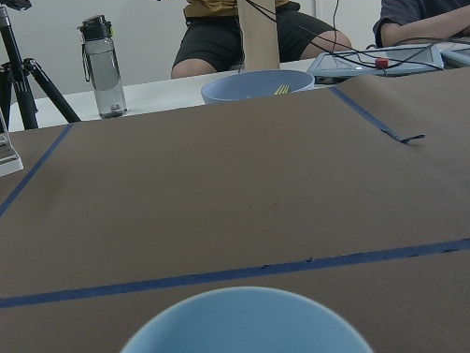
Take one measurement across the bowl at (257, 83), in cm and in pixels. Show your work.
True span ~ 19.6 cm
Edges: (201, 92), (311, 75)
Span in pixels = sqrt((311 - 201)**2 + (92 - 75)**2) = 111 px
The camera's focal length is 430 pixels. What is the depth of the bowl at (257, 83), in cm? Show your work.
Depth = focal length * true span / span in pixels = 430 * 19.6 / 111 = 75.9 cm
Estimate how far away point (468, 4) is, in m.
1.37
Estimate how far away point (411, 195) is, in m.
0.35
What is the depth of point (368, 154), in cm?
42.8
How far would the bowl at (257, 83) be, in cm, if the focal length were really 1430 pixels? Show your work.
Depth = focal length * true span / span in pixels = 1430 * 19.6 / 111 = 252.5 cm
